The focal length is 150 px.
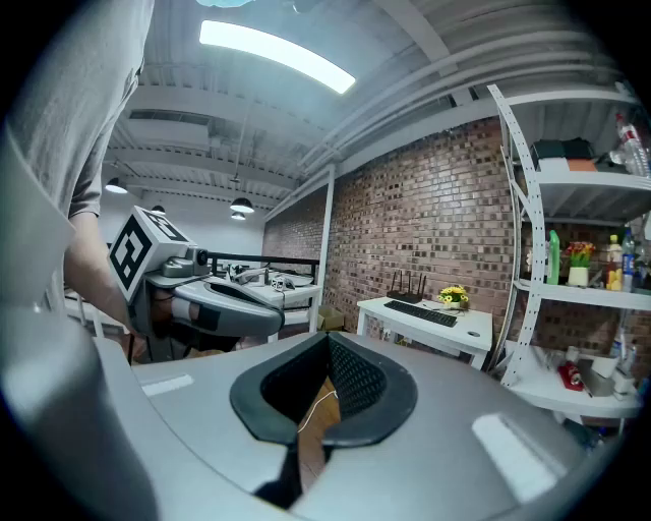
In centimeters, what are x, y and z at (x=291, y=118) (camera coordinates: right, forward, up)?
(-48.2, 161.7, 185.4)

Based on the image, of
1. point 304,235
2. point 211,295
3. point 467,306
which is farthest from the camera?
point 304,235

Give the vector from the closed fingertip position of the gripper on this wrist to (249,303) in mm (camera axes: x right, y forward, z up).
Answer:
(-62, 19, 11)

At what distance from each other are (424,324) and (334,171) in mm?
2392

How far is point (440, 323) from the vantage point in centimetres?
64.8

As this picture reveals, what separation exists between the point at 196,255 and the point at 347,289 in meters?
1.957

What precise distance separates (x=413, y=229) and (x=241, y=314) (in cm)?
152.8

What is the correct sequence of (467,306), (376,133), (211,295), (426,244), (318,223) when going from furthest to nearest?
(318,223)
(376,133)
(426,244)
(467,306)
(211,295)

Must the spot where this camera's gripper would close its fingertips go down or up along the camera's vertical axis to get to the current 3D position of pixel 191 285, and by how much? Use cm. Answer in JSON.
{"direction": "up", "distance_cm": 2.7}

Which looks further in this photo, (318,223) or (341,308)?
(318,223)

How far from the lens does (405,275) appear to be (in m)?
1.360

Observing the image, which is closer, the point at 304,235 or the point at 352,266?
the point at 352,266

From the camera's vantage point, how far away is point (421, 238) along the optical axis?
125.4 centimetres

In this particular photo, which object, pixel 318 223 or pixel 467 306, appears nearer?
pixel 467 306

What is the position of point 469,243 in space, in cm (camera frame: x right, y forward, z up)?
(107.2, 91.5, 10.0)

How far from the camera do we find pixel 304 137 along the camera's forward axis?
1.790 m

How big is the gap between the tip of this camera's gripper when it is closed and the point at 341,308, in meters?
2.083

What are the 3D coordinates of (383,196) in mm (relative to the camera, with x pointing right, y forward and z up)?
(645, 1629, 685)

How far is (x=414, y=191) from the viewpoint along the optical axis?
1319mm

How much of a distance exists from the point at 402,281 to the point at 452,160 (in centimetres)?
121.1

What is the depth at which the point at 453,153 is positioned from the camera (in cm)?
97.5

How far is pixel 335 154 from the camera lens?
2.020 m

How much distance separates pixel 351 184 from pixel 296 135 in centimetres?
102.7

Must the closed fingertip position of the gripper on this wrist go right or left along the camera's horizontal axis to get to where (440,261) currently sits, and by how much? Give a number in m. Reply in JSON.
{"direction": "right", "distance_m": 0.941}

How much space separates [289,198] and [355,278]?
120.76 inches

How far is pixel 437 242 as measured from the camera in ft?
3.699

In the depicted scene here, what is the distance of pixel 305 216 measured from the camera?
324.6 centimetres
